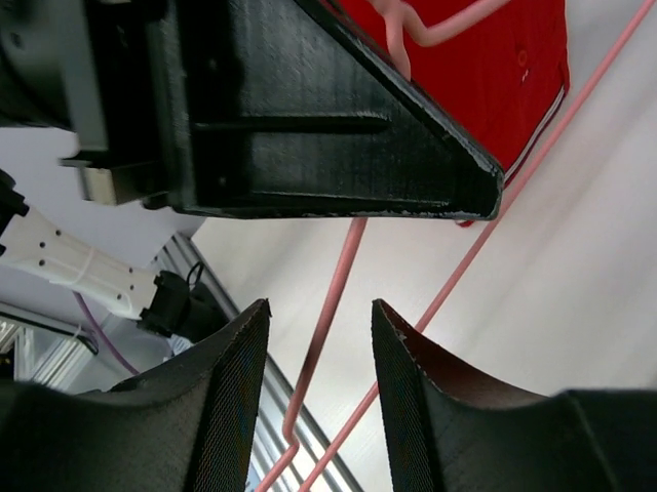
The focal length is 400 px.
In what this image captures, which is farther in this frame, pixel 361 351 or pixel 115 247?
pixel 115 247

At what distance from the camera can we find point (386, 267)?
0.521m

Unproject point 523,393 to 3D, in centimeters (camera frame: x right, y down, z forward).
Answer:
(3.4, 2.5, 6.9)

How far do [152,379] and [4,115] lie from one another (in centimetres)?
11.9

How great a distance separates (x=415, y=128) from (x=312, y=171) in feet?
0.093

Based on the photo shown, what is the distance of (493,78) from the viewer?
375mm

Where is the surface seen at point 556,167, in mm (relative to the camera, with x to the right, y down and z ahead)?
(256, -92, 446)

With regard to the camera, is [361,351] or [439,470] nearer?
[439,470]

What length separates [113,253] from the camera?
2.763 ft

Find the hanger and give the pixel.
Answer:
(344, 267)

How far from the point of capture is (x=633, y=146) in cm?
40.9

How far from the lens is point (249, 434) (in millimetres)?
99

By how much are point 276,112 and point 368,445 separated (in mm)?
414

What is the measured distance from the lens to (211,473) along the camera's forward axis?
0.069 metres

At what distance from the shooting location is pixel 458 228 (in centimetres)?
48.5

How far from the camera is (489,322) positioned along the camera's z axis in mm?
414

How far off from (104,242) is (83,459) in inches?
35.36

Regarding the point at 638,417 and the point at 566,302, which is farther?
the point at 566,302
